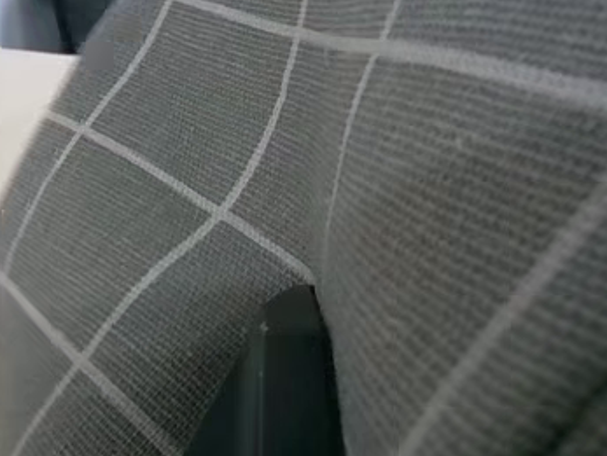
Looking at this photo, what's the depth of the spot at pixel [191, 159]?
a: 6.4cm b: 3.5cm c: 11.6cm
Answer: c
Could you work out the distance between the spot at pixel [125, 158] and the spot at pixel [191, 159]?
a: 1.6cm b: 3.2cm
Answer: a
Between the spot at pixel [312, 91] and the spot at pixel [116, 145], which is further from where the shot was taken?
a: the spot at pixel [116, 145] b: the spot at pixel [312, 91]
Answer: a
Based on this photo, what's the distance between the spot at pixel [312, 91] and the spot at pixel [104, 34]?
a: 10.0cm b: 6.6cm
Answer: b
